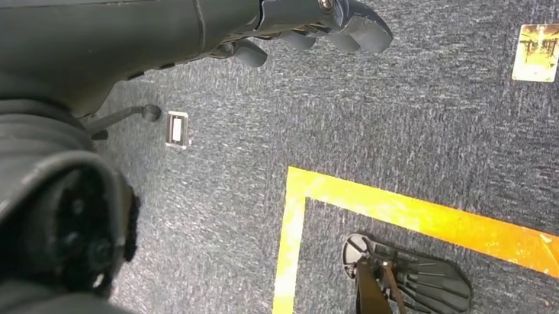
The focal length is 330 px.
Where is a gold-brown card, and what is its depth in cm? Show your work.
Position in the image: (540, 36)
Opposite edges: (532, 81), (543, 24)
Span in the image = √((543 - 532)² + (81 - 24)²) = 58 px
Physical span ≈ 8.2 cm
Depth = focal length × physical span / span in the image = 330 × 8.2 / 58 = 46.7 cm
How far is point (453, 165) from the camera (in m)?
0.535
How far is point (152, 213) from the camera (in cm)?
106.8
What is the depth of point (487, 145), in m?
0.506
